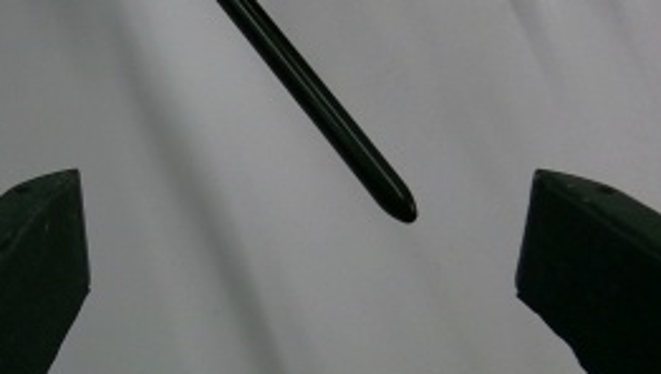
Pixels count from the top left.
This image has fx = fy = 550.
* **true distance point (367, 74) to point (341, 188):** 0.050 meters
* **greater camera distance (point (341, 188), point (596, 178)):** Point (596, 178)
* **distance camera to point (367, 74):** 0.224 meters
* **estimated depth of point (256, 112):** 0.201 meters
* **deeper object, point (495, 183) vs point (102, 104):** Point (495, 183)
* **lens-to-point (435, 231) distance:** 0.219 meters
